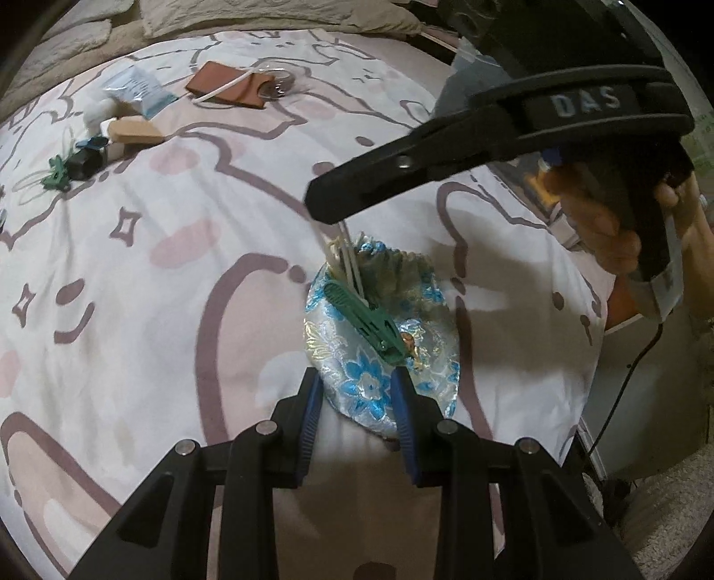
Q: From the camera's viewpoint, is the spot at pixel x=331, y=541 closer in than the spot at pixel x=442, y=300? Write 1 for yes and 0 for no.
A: 1
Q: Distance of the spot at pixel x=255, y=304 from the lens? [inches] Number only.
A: 5
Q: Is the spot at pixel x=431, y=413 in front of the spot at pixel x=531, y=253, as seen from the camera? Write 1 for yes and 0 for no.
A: 1
